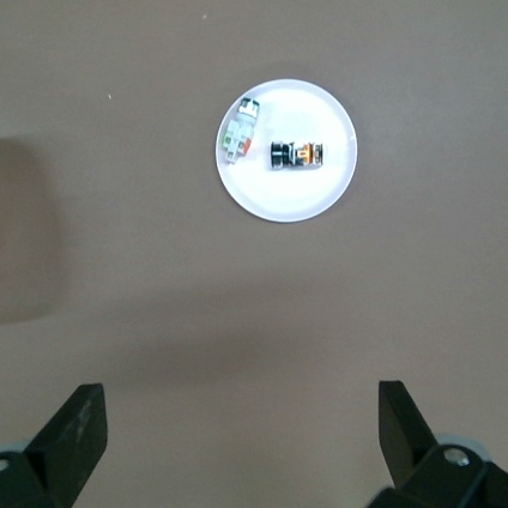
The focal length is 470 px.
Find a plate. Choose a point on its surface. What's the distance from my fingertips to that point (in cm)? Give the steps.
Where the fingertips would meet: pixel (241, 391), depth ≈ 16.4 cm
Plate: pixel (300, 113), depth ≈ 61.4 cm
Ahead = object depth − fingertip depth = 61.4 − 16.4 = 45.0 cm
Right of the fingertips ≈ 4.8 cm
Down from the fingertips ≈ -20.4 cm
Distance = √(ahead² + right² + down²) = √(45.0² + 4.8² + (-20.4)²) = 49.6 cm
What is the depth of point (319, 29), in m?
0.61
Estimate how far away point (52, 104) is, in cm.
63.4
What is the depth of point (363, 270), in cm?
62.4
